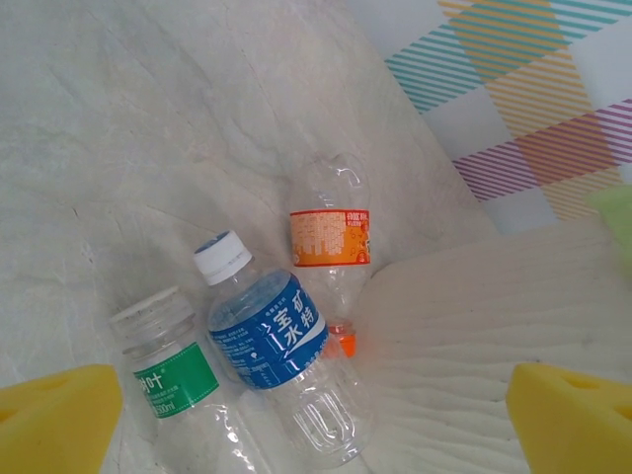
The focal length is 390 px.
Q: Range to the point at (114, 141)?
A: ~0.233 meters.
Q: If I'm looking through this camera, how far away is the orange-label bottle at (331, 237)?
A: ~0.283 meters.
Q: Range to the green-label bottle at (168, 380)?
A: ~0.189 meters.
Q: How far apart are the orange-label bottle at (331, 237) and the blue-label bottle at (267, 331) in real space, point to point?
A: ~0.094 meters.
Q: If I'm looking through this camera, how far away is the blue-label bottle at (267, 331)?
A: ~0.214 meters.
